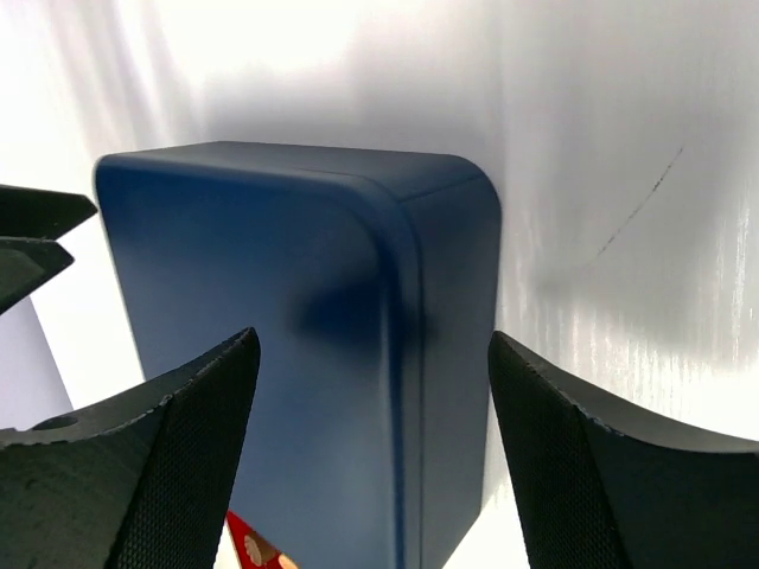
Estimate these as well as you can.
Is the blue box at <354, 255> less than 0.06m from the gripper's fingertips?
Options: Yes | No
Yes
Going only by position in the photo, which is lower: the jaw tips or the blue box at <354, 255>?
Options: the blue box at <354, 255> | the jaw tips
the jaw tips
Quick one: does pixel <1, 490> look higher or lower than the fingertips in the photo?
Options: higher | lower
lower
